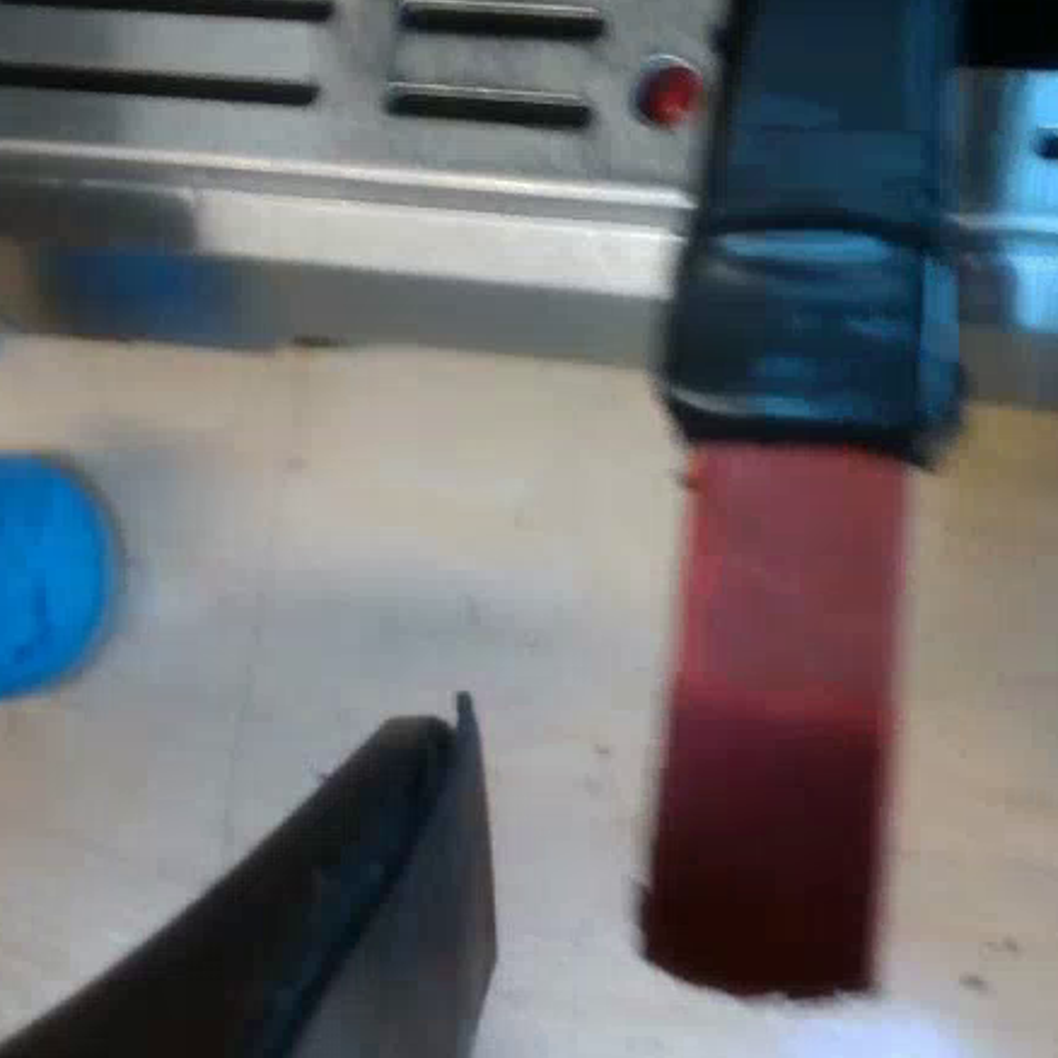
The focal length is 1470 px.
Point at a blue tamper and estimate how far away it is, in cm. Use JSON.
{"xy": [15, 576], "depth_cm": 28.7}
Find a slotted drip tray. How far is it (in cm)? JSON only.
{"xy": [317, 44], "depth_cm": 26.1}
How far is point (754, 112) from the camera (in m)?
0.14
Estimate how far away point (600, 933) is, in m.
0.28
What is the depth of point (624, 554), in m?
0.29
